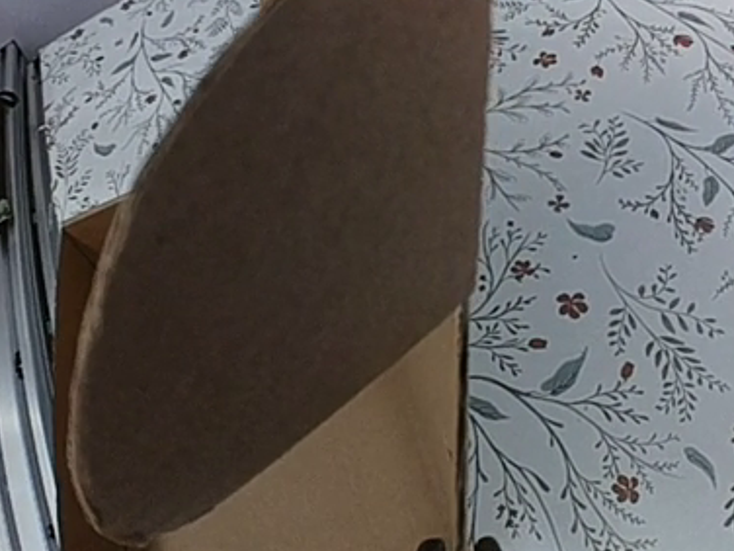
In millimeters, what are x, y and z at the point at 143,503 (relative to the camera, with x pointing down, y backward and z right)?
(33, -89, -33)

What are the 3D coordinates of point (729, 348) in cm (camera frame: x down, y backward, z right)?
(4.1, -30.9, 18.6)

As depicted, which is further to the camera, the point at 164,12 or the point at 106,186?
the point at 164,12

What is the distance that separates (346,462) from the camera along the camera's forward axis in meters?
0.330

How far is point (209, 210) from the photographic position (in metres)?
0.066

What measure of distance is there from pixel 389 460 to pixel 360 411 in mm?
31

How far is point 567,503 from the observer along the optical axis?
296mm

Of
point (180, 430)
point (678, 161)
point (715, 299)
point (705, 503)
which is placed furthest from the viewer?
point (678, 161)

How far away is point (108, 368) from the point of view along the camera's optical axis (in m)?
0.070

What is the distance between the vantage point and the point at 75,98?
1.893 feet

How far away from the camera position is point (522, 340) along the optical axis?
0.345 m

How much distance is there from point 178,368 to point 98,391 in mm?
10

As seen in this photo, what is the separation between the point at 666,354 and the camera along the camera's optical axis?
1.044 ft

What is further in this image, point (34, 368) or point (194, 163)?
point (34, 368)

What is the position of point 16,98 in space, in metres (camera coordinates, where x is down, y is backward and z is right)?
(-0.171, -0.604, -0.364)

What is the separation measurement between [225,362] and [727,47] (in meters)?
0.465

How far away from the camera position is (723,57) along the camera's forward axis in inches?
16.07

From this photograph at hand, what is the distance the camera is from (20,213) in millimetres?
508

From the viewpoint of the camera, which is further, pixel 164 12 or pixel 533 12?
pixel 164 12

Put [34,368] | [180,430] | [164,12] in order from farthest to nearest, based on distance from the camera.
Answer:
[164,12]
[34,368]
[180,430]

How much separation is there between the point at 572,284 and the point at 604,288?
18 millimetres

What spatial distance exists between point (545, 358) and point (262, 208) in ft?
0.952
